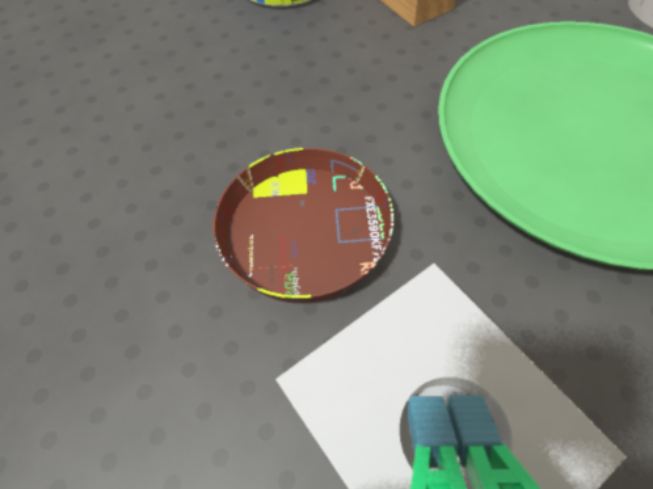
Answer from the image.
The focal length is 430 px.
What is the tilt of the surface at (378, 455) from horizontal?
0°.

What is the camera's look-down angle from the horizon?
59°.

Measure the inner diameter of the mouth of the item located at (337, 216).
94mm.

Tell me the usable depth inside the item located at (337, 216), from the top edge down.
14mm.

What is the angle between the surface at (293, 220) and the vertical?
90°.

